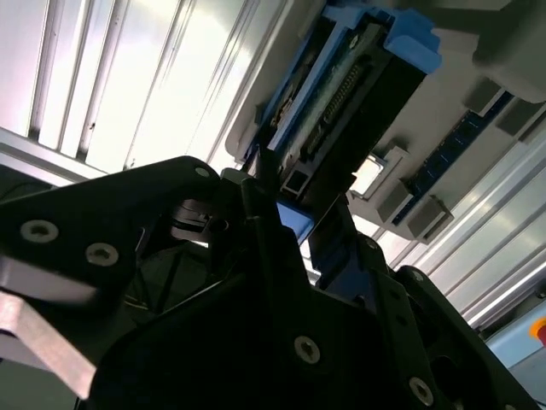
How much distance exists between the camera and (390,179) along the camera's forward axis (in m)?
0.292

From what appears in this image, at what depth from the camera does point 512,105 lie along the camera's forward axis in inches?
10.13

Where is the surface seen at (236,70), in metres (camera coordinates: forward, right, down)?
(0.257, -0.026, -0.101)

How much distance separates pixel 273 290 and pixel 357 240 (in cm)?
5.4

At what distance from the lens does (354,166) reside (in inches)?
4.89

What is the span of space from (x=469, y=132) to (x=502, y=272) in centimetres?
19.7

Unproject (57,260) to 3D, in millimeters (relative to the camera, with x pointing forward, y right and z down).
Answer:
(62, -39, 11)

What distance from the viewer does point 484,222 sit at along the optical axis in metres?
0.330

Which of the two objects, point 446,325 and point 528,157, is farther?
point 528,157

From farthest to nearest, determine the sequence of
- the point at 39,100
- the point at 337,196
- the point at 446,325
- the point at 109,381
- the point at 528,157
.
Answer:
the point at 528,157 → the point at 39,100 → the point at 337,196 → the point at 446,325 → the point at 109,381

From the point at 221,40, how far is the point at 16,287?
22.8 cm

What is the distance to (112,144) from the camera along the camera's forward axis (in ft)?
0.950

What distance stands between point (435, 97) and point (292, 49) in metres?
0.116

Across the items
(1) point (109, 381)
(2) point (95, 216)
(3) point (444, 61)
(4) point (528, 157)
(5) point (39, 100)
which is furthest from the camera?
(4) point (528, 157)

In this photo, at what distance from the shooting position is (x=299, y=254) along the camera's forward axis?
0.089 m

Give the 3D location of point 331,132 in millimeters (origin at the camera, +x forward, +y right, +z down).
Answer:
(120, 21, -25)

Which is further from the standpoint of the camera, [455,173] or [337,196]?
[455,173]

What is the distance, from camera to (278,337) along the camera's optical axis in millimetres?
63

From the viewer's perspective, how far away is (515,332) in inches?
14.42

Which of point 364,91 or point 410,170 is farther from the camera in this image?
point 410,170

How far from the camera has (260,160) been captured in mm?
139

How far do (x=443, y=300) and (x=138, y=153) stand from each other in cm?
26.4

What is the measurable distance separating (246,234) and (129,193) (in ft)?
0.106
